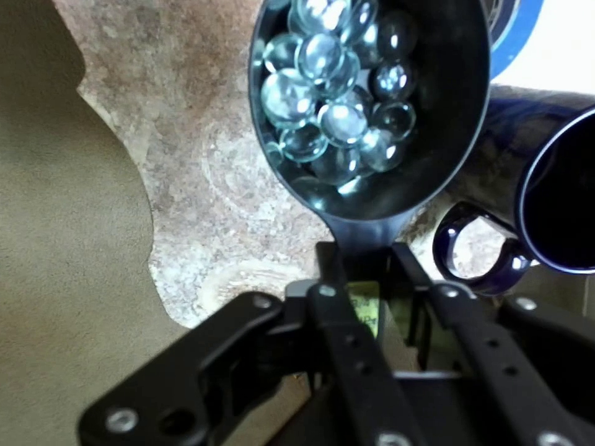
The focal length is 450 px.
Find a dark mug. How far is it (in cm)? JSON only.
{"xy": [561, 180], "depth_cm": 25.8}
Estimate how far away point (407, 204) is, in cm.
16.4
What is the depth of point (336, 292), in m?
0.13
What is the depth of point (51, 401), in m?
1.02
